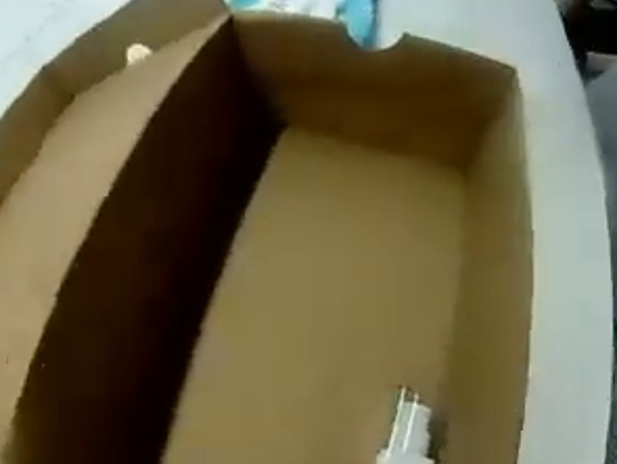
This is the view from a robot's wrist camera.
The camera is separated from the open shoe box seen at <212, 360> by 204 mm.
When the spot at pixel <469, 95> and the spot at pixel <526, 442> are compared by distance to the camera, the closer is the spot at pixel <526, 442>.
The distance between the lens and the spot at pixel <189, 136> is 204 mm.
The spot at pixel <448, 316> appears at a camera distance of 220 mm.
